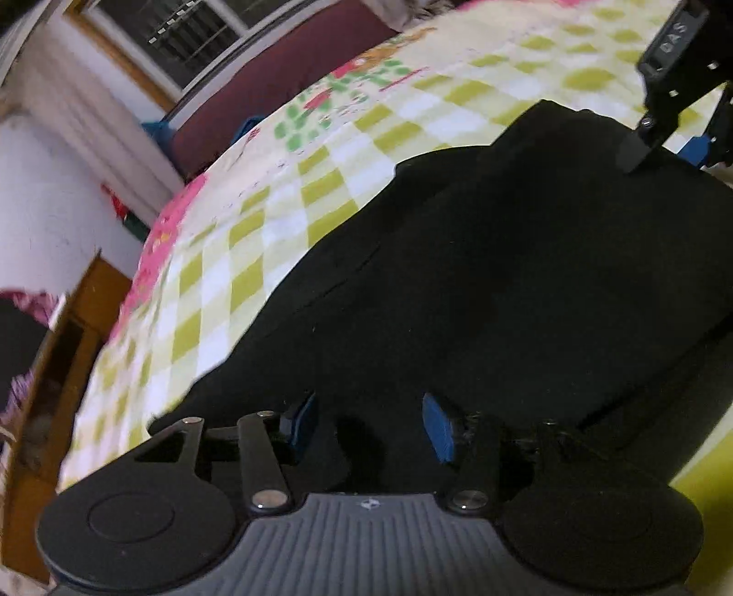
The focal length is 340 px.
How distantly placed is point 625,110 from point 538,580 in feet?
1.172

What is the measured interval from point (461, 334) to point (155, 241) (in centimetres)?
106.4

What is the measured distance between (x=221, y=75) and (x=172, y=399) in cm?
216.3

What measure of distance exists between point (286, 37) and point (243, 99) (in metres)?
0.459

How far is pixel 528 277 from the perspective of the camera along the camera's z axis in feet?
0.521

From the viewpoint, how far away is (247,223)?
0.433m

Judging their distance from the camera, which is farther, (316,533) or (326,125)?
(326,125)

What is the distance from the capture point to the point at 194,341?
0.351m

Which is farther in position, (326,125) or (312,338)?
(326,125)

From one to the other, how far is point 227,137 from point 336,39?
34.52 inches

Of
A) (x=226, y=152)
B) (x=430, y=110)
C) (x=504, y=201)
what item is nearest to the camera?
(x=504, y=201)

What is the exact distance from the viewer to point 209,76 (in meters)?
1.573

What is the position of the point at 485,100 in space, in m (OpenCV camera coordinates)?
(0.138, -0.260, 0.328)

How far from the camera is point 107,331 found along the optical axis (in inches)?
42.28

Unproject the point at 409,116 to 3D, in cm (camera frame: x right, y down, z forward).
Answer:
(5.4, -27.0, 39.5)

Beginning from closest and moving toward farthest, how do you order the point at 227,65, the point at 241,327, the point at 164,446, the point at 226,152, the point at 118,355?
the point at 164,446 < the point at 241,327 < the point at 118,355 < the point at 226,152 < the point at 227,65

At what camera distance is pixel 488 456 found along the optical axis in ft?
0.249

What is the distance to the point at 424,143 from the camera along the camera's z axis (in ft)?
1.103

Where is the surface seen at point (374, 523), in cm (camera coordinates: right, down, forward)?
(0.1, 3.7, 5.4)

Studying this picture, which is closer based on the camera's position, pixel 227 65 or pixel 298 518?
pixel 298 518

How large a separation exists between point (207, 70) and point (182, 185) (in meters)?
0.804

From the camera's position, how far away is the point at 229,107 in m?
1.622

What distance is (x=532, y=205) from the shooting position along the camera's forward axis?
6.58 inches
